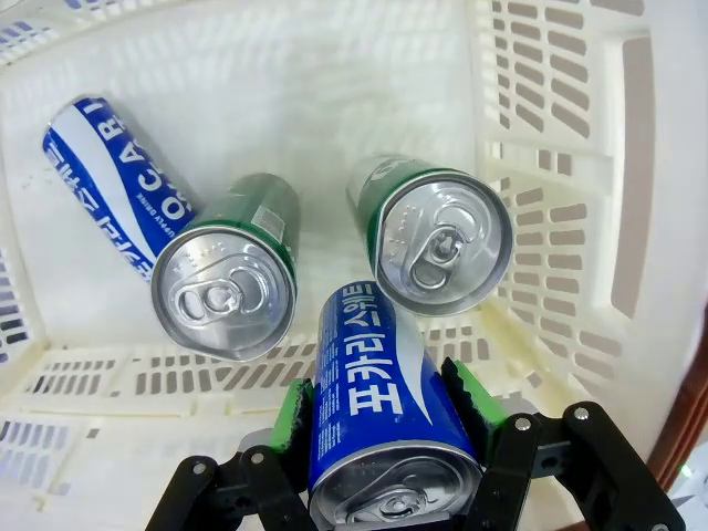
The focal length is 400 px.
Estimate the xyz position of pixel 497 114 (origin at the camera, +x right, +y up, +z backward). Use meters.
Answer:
(0.086, 0.096, -0.221)

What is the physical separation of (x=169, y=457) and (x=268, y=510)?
0.400ft

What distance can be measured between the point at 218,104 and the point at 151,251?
0.101 metres

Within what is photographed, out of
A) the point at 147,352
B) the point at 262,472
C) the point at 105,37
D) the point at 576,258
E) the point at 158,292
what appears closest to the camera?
the point at 262,472

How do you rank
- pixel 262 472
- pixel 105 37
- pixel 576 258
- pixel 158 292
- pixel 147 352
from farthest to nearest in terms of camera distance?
pixel 147 352
pixel 105 37
pixel 576 258
pixel 158 292
pixel 262 472

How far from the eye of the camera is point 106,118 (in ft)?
0.632

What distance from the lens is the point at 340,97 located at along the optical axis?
9.19 inches

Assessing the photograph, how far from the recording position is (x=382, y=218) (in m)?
0.128

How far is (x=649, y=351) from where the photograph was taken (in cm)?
11.0

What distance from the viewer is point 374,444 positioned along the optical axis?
0.094m

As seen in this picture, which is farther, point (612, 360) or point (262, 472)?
point (612, 360)

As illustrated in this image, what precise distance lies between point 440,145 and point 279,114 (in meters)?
0.105

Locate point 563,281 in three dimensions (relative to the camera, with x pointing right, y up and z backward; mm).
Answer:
(98, -4, -173)

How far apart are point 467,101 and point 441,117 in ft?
0.070

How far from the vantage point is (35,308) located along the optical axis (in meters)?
0.258

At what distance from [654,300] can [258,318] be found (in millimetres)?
138

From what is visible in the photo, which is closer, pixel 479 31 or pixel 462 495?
pixel 462 495

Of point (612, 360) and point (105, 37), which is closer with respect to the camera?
point (612, 360)

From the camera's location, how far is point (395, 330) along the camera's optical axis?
0.500 ft

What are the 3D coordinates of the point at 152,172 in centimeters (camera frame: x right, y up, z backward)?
(-12.0, 5.9, -21.0)

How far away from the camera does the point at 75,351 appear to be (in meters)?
0.270

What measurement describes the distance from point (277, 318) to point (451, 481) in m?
0.080

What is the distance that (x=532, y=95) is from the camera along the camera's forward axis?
176 millimetres
